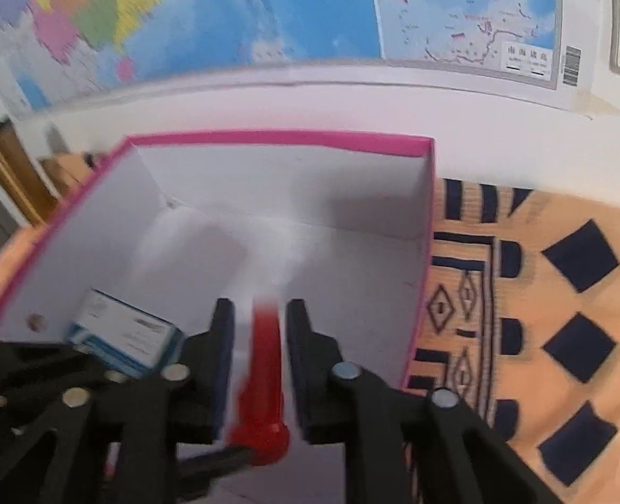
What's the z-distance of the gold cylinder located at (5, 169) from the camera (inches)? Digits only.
12.9
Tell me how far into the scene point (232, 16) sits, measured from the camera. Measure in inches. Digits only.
8.1
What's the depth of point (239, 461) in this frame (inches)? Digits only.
4.5
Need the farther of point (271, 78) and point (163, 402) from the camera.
point (271, 78)
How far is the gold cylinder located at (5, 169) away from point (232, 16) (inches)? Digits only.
16.9
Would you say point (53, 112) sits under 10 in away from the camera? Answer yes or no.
no
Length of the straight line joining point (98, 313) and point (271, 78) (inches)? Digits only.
10.5
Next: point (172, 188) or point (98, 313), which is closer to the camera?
point (98, 313)
